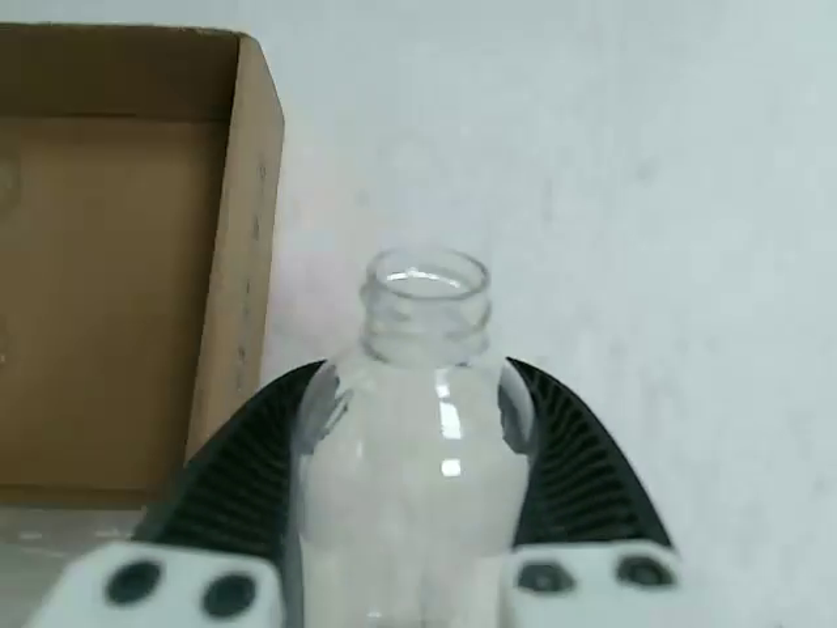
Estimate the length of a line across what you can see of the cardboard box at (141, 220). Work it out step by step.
Real size ~ 17.6 cm
Edges: (141, 26), (141, 501)
Size in pixels = 501 - 26 = 475 px
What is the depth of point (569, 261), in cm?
25.1
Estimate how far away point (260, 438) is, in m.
0.105
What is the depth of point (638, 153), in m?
0.267
